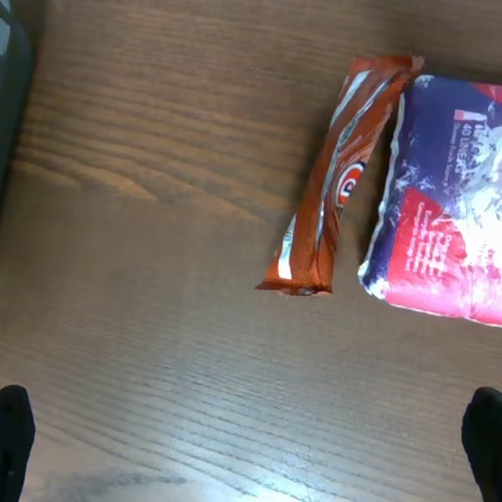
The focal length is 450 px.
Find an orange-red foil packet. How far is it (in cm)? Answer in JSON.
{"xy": [300, 272], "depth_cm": 26.8}
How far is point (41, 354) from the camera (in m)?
0.329
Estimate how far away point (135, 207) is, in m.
0.330
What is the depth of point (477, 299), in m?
0.243
